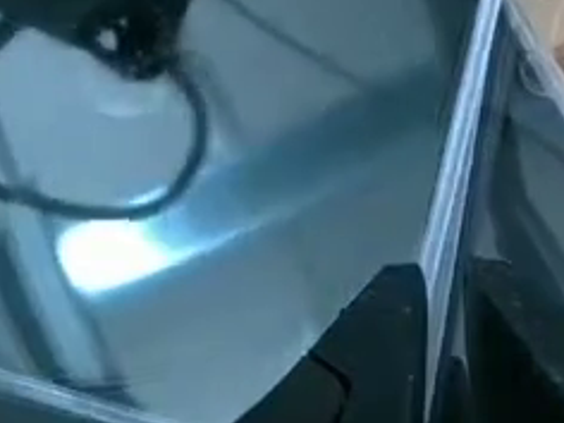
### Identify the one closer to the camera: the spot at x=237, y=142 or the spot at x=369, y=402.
the spot at x=369, y=402

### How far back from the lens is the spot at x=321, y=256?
13.4 cm

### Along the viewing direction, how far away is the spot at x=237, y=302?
13.5 cm

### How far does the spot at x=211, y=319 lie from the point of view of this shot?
13.4 cm

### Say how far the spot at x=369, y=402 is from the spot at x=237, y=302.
7.0 cm

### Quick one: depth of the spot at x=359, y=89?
14.4 cm

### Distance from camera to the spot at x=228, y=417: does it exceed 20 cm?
no

